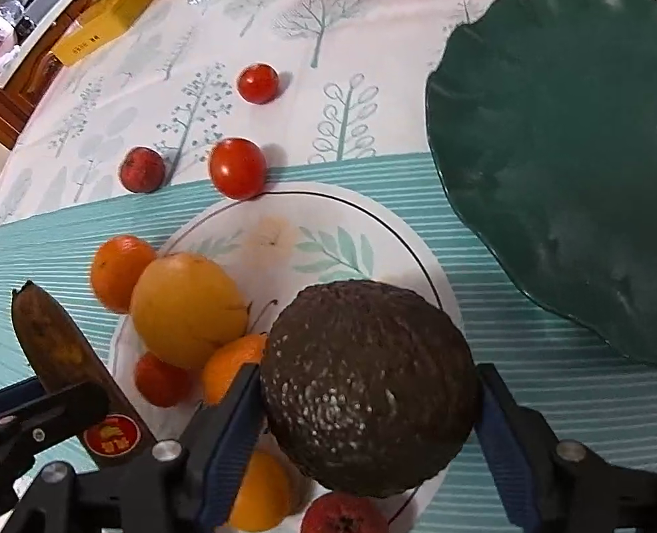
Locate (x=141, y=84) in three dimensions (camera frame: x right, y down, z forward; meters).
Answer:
(-0.195, -0.184, 0.356)

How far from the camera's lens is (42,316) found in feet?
0.456

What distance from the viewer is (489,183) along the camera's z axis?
0.156 metres

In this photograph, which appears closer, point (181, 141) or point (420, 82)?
point (420, 82)

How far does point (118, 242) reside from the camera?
20.9 cm

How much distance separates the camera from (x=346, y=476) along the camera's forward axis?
0.087 m

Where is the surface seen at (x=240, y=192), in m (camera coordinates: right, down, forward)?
(-0.048, -0.040, 0.214)

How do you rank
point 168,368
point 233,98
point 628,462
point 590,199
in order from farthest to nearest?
point 233,98 → point 168,368 → point 590,199 → point 628,462

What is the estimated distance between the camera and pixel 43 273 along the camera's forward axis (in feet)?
0.963

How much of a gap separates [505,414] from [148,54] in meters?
0.477

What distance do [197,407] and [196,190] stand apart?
135 millimetres

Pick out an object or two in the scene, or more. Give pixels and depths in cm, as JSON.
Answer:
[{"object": "green plate", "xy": [633, 166], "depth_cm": 14.4}, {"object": "dark avocado", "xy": [366, 392], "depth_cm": 8.5}]

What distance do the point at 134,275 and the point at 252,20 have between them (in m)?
0.265

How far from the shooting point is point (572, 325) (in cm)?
14.0

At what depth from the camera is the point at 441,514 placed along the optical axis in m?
0.131

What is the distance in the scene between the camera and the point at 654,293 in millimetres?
118

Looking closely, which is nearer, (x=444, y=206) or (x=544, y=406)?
(x=544, y=406)

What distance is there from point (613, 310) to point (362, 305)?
0.301 ft
